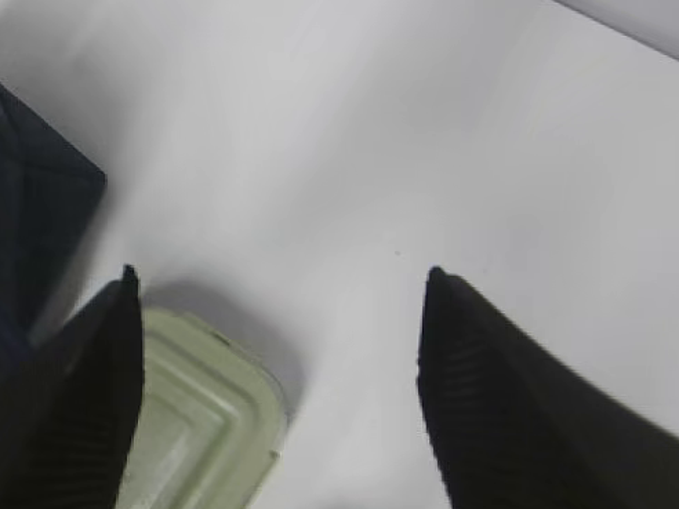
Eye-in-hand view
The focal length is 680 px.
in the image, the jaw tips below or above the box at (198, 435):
above
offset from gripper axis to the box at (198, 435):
1.4 in to the left, 6.4 in down
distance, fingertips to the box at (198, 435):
8.5 in
